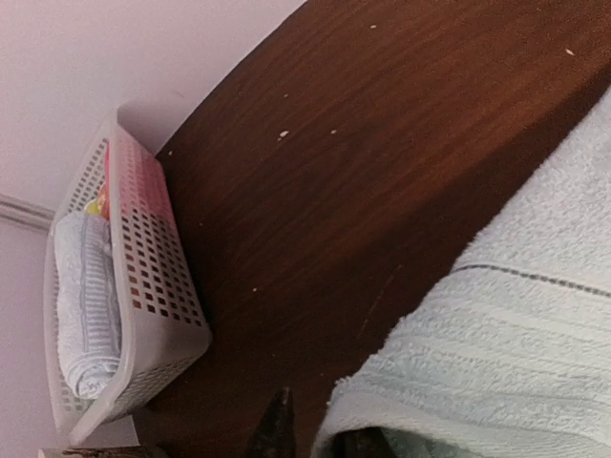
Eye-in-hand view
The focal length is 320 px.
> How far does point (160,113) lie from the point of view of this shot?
The depth is 38.9 cm.
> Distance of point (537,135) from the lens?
16.1 cm.
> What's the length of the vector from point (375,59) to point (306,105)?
Looks like 7.5 cm.
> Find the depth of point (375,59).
I'd estimate 24.6 cm.
